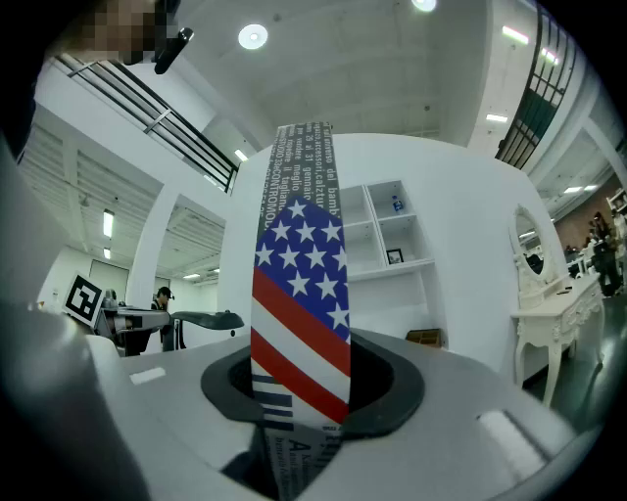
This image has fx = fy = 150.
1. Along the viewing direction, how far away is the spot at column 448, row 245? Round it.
0.96m.
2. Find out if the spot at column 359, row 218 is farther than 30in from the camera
Yes.
